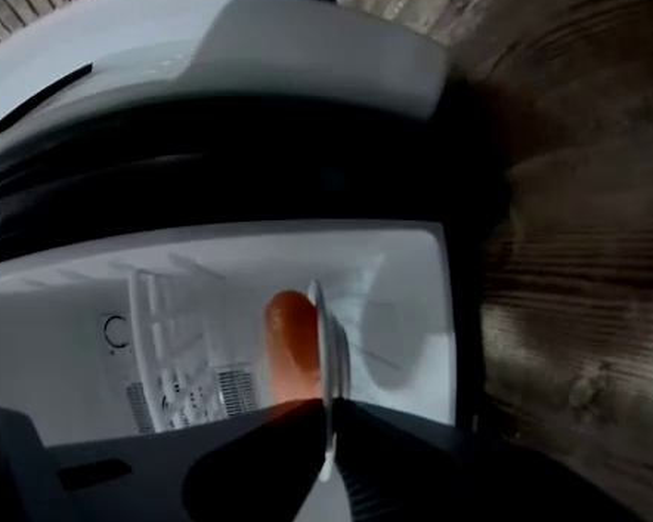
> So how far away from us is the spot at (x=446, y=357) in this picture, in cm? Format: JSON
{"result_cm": 14.2}
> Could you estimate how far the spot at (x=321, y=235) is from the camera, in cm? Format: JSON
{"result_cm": 13.6}
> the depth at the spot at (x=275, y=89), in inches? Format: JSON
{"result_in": 3.8}
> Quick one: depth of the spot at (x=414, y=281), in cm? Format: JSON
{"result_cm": 16.3}
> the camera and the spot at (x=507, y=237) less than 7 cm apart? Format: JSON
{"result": false}
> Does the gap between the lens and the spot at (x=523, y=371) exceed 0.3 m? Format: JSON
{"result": false}
